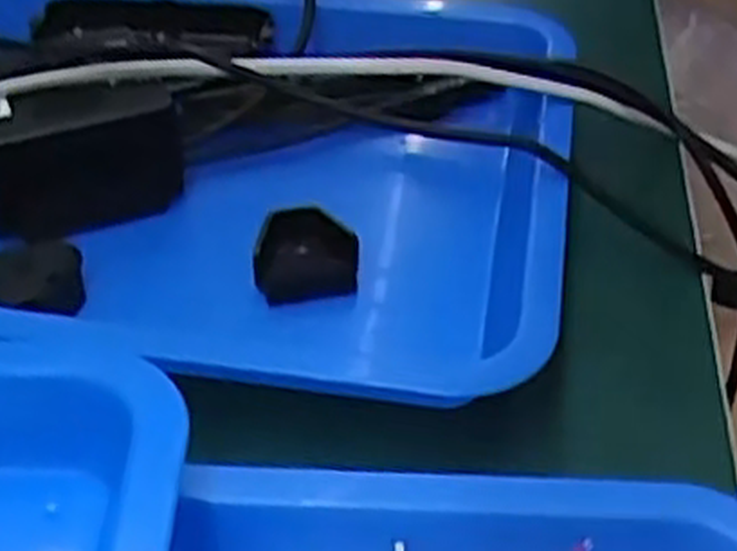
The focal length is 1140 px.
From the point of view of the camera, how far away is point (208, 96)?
0.496 metres

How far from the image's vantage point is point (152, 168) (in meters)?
0.447

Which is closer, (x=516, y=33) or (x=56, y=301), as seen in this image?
(x=56, y=301)

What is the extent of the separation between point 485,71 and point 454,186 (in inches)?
3.17

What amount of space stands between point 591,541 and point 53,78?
26.2 cm

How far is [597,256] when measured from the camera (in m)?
0.449

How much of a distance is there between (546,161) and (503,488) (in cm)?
15.5

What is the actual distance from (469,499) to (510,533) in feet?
0.048

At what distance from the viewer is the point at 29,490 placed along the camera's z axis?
0.313 m

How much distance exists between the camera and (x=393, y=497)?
316 mm

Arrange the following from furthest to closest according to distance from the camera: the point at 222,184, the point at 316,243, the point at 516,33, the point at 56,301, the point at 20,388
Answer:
the point at 516,33 → the point at 222,184 → the point at 316,243 → the point at 56,301 → the point at 20,388

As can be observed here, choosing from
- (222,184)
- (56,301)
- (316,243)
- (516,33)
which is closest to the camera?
(56,301)

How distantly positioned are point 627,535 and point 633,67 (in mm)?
352

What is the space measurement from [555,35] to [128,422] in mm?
299

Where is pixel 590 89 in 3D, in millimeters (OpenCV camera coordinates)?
(93, -78, 482)

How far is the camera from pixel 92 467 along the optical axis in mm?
309

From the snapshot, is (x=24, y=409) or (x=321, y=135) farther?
(x=321, y=135)

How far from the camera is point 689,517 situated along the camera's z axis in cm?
31.2

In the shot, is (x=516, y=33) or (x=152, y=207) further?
(x=516, y=33)

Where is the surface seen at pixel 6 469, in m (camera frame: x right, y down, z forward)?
(-0.100, 0.054, 0.313)

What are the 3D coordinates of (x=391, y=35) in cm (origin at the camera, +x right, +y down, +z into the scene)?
(1.1, -11.6, 55.3)

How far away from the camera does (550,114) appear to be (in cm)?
49.1

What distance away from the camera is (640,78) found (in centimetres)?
60.8
